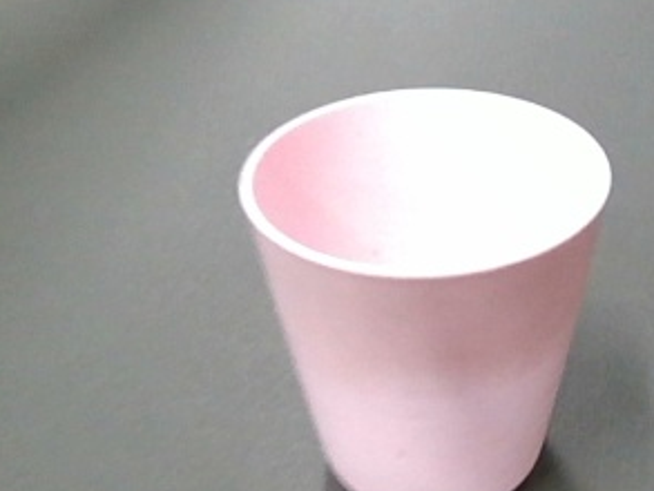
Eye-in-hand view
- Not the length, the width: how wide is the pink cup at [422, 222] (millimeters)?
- 66 millimeters
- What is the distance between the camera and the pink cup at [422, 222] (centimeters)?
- 22.1 centimeters
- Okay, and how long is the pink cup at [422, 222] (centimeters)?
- 9.8 centimeters
